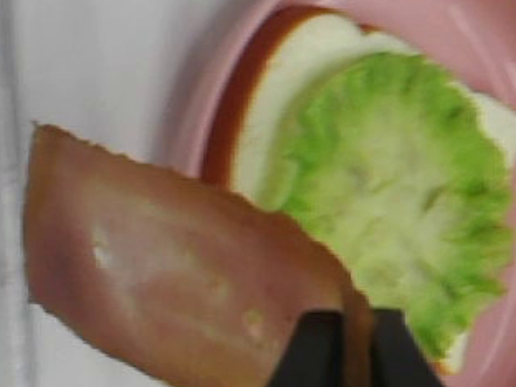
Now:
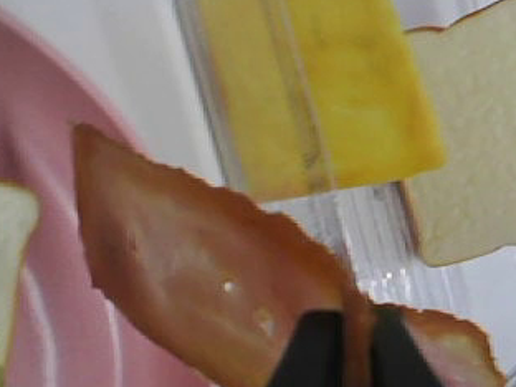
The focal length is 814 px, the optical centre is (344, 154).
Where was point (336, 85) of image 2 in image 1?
out of view
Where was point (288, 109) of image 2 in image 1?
out of view
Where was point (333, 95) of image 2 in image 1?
out of view
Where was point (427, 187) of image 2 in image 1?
out of view
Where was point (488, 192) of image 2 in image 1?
out of view
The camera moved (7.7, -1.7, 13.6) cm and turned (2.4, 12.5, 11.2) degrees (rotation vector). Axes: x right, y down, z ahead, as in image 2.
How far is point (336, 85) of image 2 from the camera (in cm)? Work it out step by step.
Same point in image 1: out of view, so can't triangulate
Depth ≈ 25.4 cm
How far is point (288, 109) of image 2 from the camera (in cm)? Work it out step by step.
Same point in image 1: out of view, so can't triangulate
Depth ≈ 26.6 cm
